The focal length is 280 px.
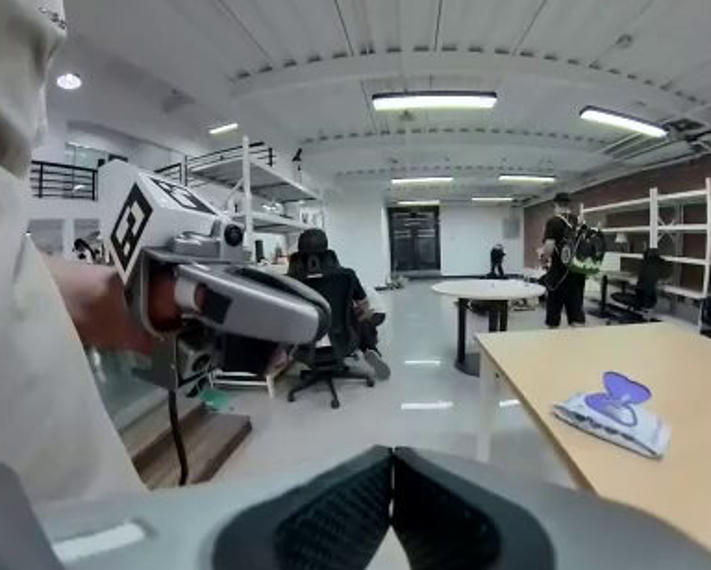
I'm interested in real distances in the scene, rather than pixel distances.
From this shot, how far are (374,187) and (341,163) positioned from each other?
0.783m

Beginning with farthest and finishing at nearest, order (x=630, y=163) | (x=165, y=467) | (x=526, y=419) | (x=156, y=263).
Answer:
(x=630, y=163) > (x=526, y=419) > (x=165, y=467) > (x=156, y=263)

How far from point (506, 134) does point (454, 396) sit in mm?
4063

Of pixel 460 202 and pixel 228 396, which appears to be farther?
pixel 460 202

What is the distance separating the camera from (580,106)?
2572 millimetres

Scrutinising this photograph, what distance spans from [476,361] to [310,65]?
10.724 ft

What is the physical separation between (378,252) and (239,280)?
542.2 cm

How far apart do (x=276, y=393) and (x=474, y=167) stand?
16.987 feet

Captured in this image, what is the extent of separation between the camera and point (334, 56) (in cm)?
225.6

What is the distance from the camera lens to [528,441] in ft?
4.292

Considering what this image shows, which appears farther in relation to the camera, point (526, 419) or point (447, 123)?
point (447, 123)

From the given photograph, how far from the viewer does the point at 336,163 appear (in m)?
5.169

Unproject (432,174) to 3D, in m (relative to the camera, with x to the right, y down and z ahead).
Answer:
(1.466, -2.193, 5.209)

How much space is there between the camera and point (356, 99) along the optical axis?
307.0 centimetres

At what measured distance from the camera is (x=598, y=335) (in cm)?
82.8

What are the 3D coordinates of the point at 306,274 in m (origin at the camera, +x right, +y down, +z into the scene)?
(-0.319, -0.067, 1.823)

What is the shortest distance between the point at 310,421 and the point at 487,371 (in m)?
1.333

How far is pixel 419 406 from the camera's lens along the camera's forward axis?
1891 mm

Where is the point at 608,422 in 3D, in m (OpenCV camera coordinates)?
(0.443, 0.240, 0.340)

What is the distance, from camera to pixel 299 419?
6.052 ft

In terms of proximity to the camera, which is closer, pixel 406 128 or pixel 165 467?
pixel 165 467

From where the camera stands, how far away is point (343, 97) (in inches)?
119.15

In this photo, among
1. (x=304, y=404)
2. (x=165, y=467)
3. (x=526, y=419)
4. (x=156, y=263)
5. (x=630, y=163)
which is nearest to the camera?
(x=156, y=263)
